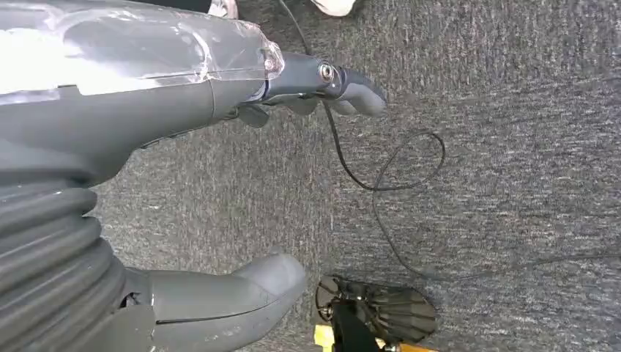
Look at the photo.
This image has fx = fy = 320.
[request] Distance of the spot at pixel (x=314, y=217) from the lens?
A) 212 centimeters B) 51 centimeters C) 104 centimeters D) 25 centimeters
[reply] B)
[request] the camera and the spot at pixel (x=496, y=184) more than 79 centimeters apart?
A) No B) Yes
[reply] A)
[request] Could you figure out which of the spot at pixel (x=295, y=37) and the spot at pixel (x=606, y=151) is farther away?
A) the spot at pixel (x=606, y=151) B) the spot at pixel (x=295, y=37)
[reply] B)
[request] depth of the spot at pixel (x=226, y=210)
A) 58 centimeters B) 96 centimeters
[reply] A)
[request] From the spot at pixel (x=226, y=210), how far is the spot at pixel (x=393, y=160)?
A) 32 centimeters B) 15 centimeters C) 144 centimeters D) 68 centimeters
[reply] A)
